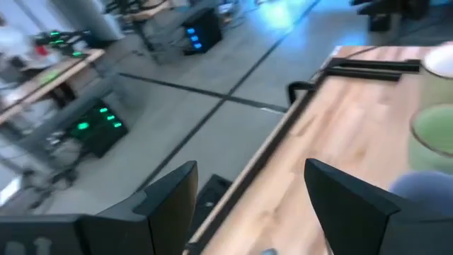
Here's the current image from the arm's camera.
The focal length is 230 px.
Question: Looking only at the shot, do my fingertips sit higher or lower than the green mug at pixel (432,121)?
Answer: lower

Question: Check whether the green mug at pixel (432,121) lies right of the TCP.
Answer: yes

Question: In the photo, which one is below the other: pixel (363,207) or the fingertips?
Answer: pixel (363,207)

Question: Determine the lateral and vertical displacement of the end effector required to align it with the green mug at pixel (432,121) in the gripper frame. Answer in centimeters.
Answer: 26.4 cm right, 3.9 cm down

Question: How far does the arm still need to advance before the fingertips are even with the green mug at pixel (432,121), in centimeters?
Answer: 19.7 cm

